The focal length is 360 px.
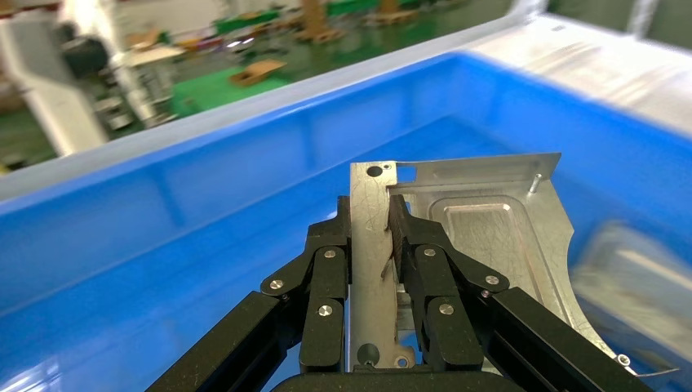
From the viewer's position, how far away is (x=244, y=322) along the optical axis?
0.092 metres

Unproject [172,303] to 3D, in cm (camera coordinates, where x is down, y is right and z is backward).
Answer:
(7.6, -12.9, -26.1)

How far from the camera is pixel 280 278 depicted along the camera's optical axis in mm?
111

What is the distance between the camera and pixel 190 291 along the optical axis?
0.882 ft

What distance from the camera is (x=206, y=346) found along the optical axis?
0.085 m

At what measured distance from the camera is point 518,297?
100 mm

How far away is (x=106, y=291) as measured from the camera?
0.271 m

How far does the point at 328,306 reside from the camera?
9.6 cm

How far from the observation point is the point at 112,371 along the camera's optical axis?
0.738 ft

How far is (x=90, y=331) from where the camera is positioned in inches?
9.72
